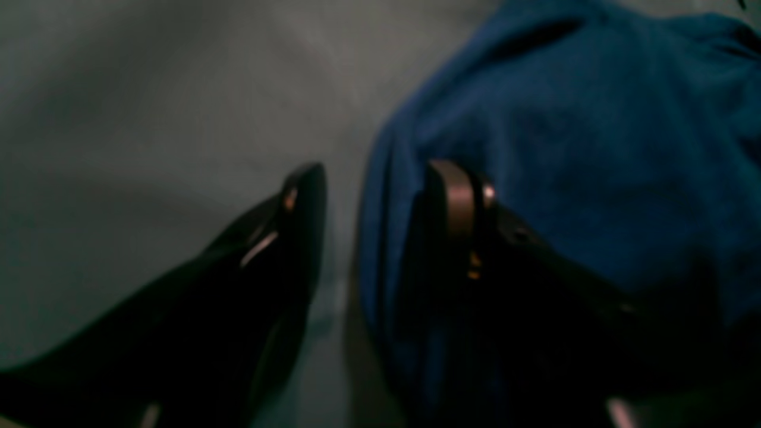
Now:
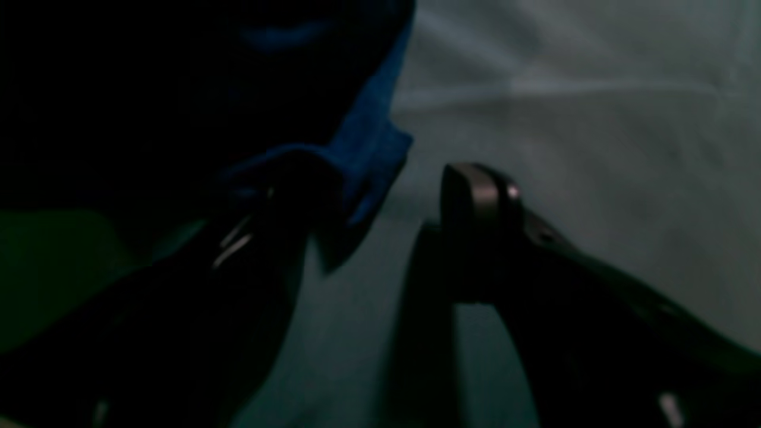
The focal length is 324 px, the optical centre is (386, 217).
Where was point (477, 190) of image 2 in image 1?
moved
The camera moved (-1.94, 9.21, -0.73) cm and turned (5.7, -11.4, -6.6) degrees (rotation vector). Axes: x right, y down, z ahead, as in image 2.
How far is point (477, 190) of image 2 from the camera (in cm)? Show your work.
In image 1: it moved, so can't triangulate
Depth by eye ≈ 8.2 cm
